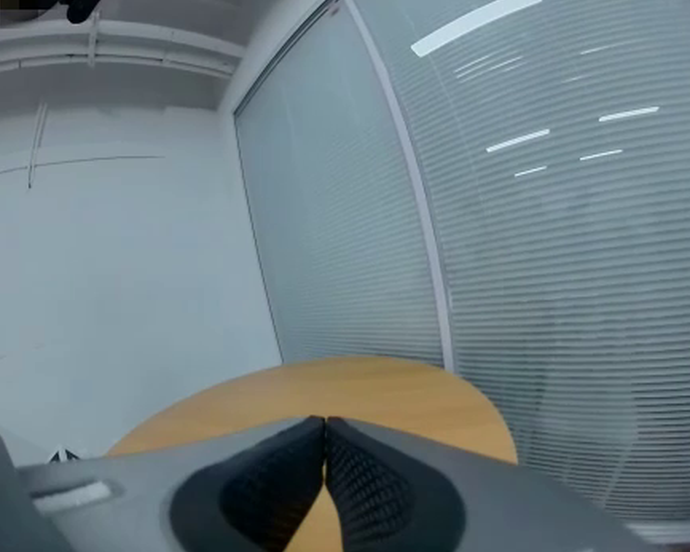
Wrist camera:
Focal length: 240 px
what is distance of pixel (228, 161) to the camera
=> 1624 mm.
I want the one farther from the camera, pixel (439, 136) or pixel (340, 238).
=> Pixel (340, 238).
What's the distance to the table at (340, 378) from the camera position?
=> 723 mm.
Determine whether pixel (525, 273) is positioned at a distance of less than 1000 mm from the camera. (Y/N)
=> Y.
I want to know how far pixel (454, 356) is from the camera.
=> 738 mm.
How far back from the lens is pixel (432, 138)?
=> 707 mm.
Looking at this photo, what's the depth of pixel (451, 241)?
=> 721 mm.
